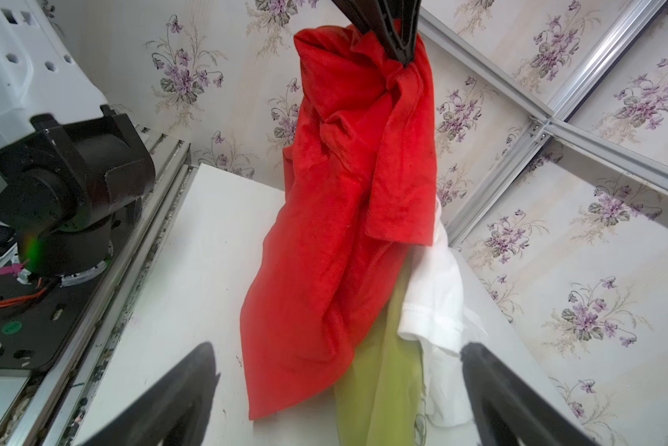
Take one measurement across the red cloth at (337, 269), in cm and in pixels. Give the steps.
True size ≈ 25.1 cm
Edge pixels: (313, 395), (381, 46)
Size in pixels = √((381 − 313)² + (395 − 46)²) = 356 px
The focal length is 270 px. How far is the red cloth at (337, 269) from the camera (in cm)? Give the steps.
Depth = focal length × true size / size in pixels = 270 × 25.1 / 356 = 19.0 cm
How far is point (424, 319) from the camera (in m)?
0.187
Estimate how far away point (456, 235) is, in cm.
81.4
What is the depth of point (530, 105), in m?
0.615
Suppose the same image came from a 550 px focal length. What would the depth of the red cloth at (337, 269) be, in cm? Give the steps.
Depth = focal length × true size / size in pixels = 550 × 25.1 / 356 = 38.8 cm
